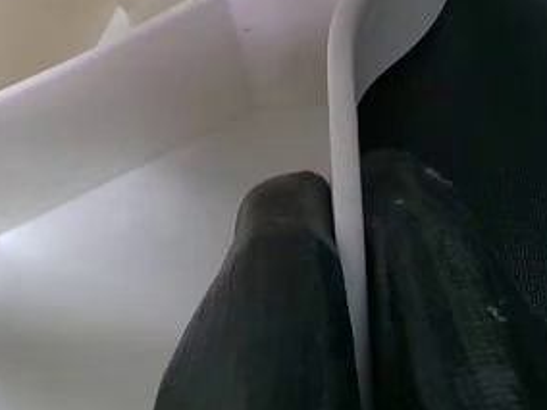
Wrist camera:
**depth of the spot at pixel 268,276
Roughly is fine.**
7 cm

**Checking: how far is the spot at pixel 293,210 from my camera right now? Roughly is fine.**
8 cm

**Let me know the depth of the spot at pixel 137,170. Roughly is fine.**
14 cm

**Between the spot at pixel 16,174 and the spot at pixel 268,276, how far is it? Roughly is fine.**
7 cm

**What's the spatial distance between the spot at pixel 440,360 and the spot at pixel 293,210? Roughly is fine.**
2 cm

